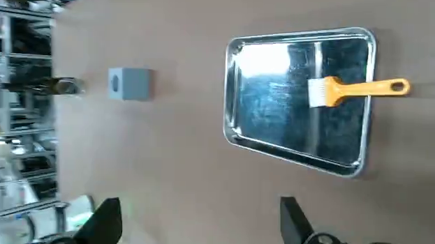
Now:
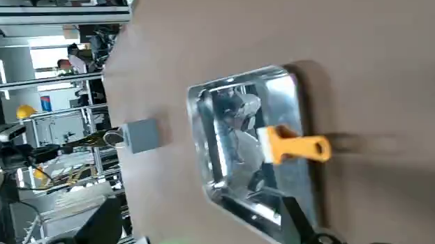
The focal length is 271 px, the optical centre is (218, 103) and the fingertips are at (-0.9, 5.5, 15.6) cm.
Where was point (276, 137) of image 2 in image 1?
[336, 84]
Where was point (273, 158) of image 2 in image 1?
[326, 102]
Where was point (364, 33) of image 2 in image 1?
out of view
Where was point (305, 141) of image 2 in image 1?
[376, 84]
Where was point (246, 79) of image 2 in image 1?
[310, 37]
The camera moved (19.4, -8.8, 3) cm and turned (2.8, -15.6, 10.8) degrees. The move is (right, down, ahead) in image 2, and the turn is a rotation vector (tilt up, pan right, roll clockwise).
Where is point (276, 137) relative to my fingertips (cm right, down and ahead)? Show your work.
Same point in image 1: (336, 84)
Lens distortion: small
Without the rotation = (336, 84) rotated by (-2.8, 15.6, -10.8) degrees = (431, 62)
Shift in x = 431 - 276 = 155 px
Pixels from centre = 431 - 218 = 213 px
Depth = (focal length × move right - pixels from centre × move ahead) / shift = (271 × 19.4 - 213 × 3) / 155 = (5257.4 - 639) / 155 = 4618.4 / 155 = 29.8 cm
Right of the camera = (x - centre x) × depth / focal length = (276 - 218) × 29.8 / 271 = 6.4 cm
Down from the camera = (y - centre y) × depth / focal length = (137 - 103) × 29.8 / 271 = 3.7 cm
Offset = (right, down, depth) - fingertips = (6.4, 3.7, 29.8) - (-0.9, 5.5, 15.6) = (7.3, -1.8, 14.2) cm
Between the fingers? no
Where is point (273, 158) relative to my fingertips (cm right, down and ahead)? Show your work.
Same point in image 1: (326, 102)
Lens distortion: small
Without the rotation = (326, 102) rotated by (-2.8, 15.6, -10.8) degrees = (423, 85)
Shift in x = 423 - 273 = 150 px
Pixels from centre = 423 - 218 = 205 px
Depth = (focal length × move right - pixels from centre × move ahead) / shift = (271 × 19.4 - 205 × 3) / 150 = (5257.4 - 615) / 150 = 4642.4 / 150 = 30.9 cm
Right of the camera = (x - centre x) × depth / focal length = (273 - 218) × 30.9 / 271 = 6.3 cm
Down from the camera = (y - centre y) × depth / focal length = (158 - 103) × 30.9 / 271 = 6.3 cm
Offset = (right, down, depth) - fingertips = (6.3, 6.3, 30.9) - (-0.9, 5.5, 15.6) = (7.2, 0.8, 15.3) cm
Between the fingers? no
